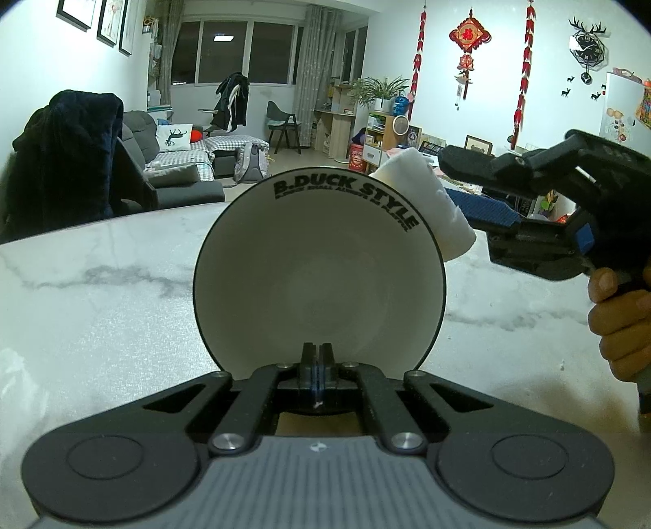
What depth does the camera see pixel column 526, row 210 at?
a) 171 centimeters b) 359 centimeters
a)
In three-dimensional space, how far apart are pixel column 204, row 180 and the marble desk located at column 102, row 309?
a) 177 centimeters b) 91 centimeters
a)
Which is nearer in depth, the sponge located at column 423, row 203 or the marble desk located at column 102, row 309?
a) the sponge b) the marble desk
a)
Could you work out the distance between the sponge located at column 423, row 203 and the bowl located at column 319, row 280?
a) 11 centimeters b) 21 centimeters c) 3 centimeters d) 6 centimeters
d)
